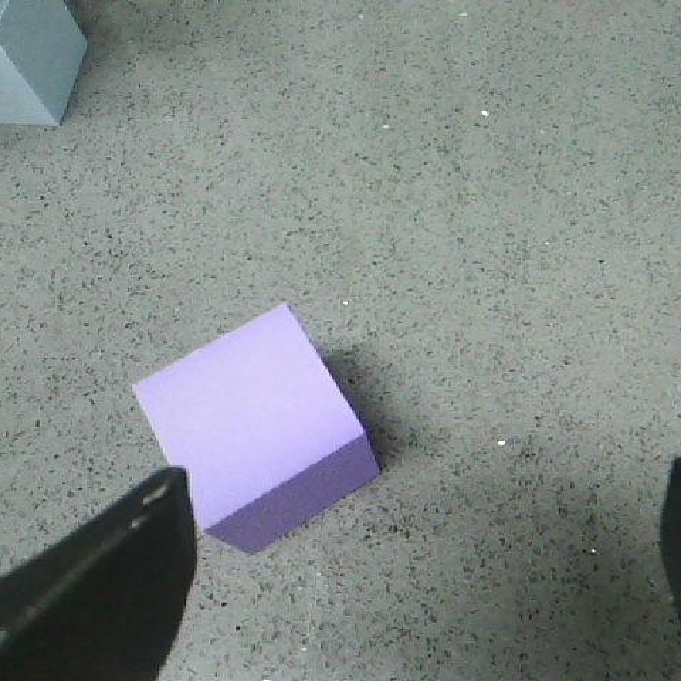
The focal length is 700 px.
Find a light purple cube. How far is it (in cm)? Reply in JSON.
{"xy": [248, 412], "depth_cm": 24.2}
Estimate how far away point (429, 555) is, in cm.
27.8
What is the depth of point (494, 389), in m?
0.31
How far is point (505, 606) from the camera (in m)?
0.27
